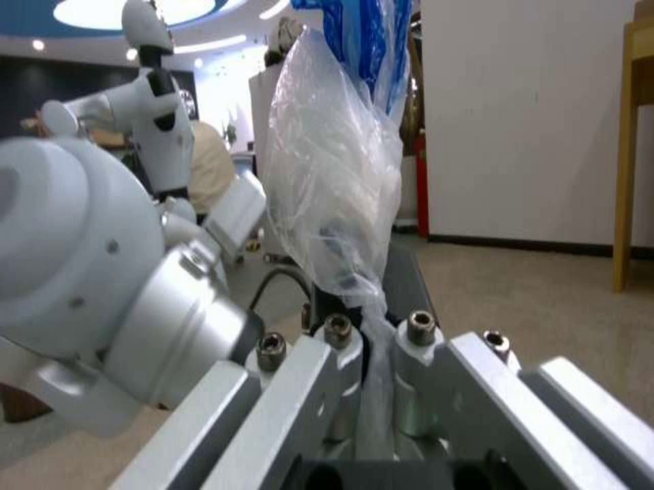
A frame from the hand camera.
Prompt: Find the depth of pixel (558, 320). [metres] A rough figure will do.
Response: 1.2 meters

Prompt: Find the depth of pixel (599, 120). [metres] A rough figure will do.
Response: 1.7 meters

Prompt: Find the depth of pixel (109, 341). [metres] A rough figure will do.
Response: 0.2 meters

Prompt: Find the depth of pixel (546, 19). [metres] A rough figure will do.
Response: 1.7 meters

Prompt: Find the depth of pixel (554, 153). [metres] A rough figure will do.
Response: 1.8 meters

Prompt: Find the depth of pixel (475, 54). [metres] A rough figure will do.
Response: 2.0 meters

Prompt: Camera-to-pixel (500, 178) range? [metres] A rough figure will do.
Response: 2.0 meters

